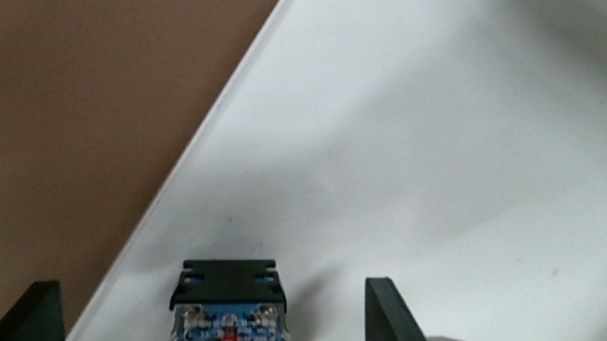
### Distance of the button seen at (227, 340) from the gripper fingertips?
1.6 centimeters

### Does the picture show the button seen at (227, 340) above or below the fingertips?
below

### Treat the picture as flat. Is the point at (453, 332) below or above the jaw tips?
below

